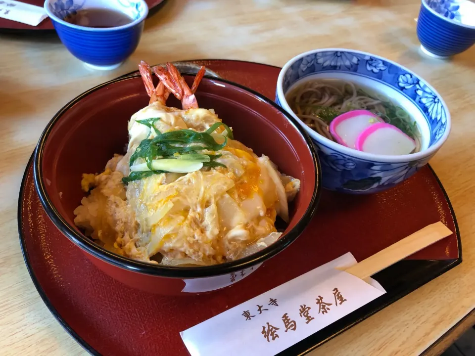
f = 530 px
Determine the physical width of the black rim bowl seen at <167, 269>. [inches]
5.3
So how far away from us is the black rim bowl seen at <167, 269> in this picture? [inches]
10.0
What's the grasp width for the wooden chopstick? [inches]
0.4
